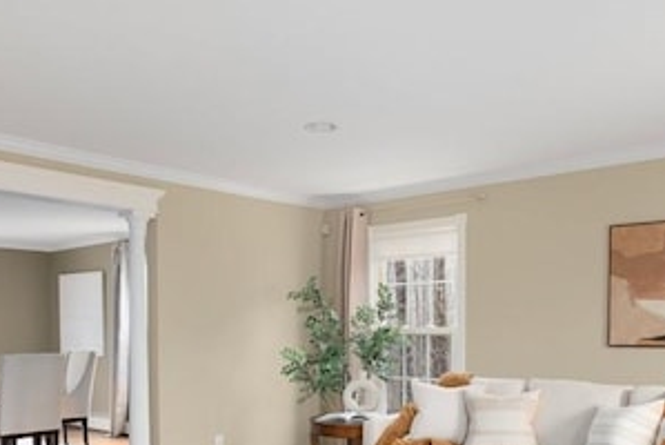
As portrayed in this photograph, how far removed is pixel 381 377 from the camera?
19.2 ft

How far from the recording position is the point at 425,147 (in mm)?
4708

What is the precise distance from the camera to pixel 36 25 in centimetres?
284

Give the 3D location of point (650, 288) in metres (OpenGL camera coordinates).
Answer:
(2.03, -0.43, -4.59)

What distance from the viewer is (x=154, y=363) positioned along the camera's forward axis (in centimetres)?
508

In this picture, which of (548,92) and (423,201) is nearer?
(548,92)

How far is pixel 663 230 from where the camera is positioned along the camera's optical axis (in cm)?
459

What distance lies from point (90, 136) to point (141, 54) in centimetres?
143

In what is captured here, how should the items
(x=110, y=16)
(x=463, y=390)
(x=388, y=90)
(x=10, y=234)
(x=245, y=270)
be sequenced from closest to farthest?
1. (x=110, y=16)
2. (x=388, y=90)
3. (x=463, y=390)
4. (x=245, y=270)
5. (x=10, y=234)

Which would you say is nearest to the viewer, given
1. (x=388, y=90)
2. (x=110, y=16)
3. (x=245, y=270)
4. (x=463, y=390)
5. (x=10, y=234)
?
(x=110, y=16)

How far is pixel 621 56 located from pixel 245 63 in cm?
160

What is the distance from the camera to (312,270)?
629 cm

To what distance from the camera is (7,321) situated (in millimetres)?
9523

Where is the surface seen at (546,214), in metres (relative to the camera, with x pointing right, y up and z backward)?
(1.52, 0.04, -5.18)

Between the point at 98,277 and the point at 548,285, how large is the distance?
6103 mm

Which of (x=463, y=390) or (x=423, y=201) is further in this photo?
(x=423, y=201)

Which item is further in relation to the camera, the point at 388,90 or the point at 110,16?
the point at 388,90

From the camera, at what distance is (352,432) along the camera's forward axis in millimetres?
4618

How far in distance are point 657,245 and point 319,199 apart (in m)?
2.84

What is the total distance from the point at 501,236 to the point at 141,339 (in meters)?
2.71

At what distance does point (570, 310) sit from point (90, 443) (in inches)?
210

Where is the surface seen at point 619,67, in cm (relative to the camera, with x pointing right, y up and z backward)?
(127, 67, -328)

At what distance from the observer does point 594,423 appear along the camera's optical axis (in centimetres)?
376
